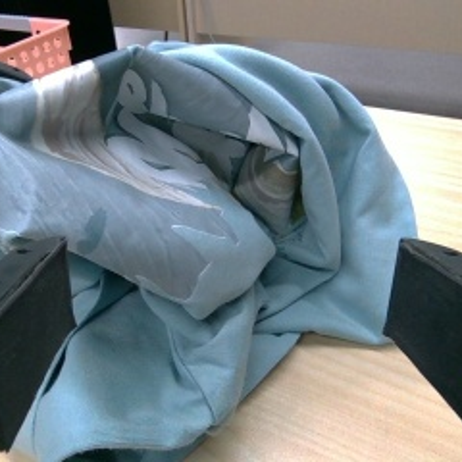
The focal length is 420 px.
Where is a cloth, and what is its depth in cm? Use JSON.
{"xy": [191, 156], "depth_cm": 20.6}
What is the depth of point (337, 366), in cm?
20.6
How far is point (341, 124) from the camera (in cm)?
20.1
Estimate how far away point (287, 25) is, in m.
1.503
